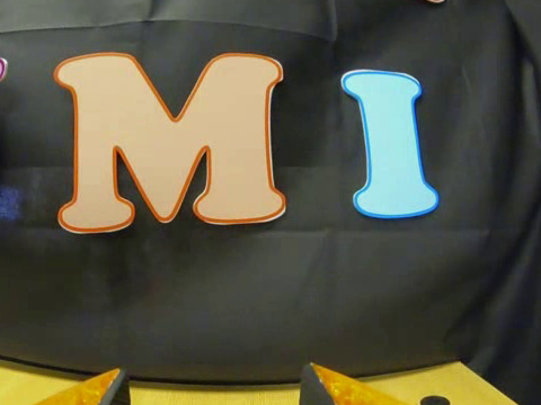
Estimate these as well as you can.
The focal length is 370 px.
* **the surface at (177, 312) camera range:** 21.3 inches.
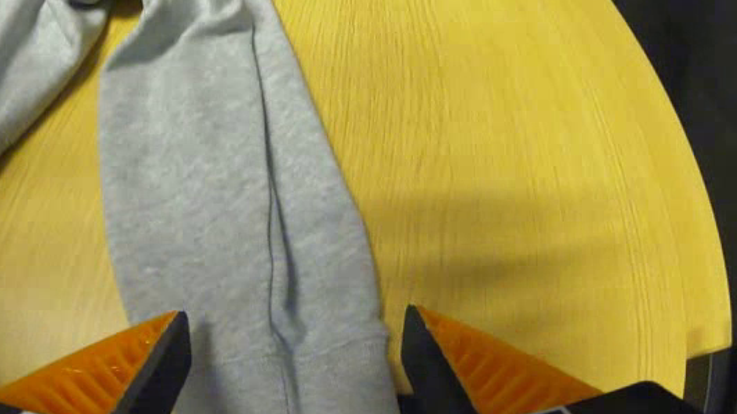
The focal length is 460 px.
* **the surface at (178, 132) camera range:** 8.0 inches.
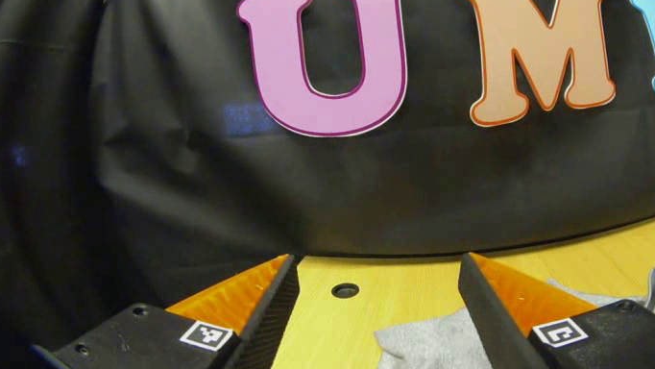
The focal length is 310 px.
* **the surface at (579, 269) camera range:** 16.5 inches.
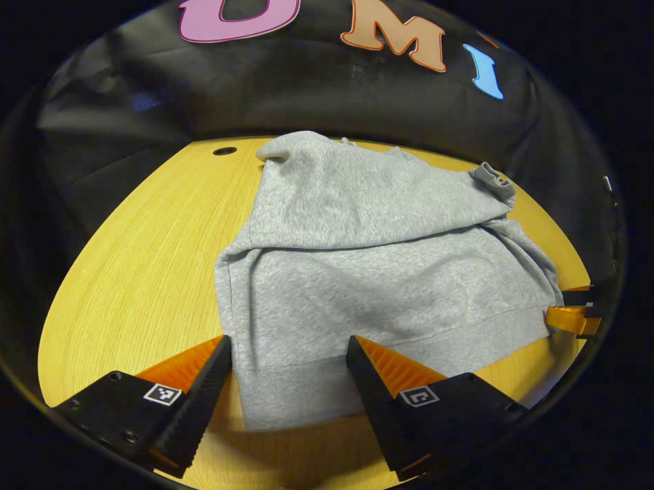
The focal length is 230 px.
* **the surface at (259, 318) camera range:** 5.9 inches.
